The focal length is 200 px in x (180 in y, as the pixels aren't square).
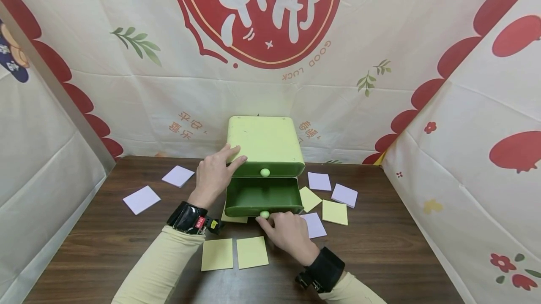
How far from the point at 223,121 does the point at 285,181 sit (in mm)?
281

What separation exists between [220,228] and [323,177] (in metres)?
0.446

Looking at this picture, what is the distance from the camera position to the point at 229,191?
571mm

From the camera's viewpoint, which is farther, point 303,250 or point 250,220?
point 250,220

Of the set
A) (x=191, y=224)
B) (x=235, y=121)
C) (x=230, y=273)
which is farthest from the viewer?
(x=235, y=121)

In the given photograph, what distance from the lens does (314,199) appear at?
656mm

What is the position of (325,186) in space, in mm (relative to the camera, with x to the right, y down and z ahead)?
(219, 134, 696)

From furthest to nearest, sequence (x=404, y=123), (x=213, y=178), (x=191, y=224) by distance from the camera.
(x=404, y=123) > (x=213, y=178) > (x=191, y=224)

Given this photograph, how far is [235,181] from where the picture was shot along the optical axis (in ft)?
1.932

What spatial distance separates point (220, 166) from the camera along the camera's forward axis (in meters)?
0.423

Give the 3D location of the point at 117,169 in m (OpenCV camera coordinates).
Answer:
(-0.491, 0.068, 0.679)

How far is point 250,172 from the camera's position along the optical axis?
504mm

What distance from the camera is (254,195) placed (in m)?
0.570

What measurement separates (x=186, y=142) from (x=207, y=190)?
1.149 feet

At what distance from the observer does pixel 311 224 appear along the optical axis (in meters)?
0.591

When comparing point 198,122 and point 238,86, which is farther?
point 198,122

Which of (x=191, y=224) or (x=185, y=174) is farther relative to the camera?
(x=185, y=174)

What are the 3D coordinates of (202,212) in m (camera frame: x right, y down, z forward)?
(-0.113, 0.127, 0.381)

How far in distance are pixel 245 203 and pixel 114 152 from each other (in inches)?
21.14

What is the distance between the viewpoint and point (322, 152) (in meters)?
0.747

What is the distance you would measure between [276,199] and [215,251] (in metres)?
0.217

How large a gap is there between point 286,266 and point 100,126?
0.709m

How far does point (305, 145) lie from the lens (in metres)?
0.728
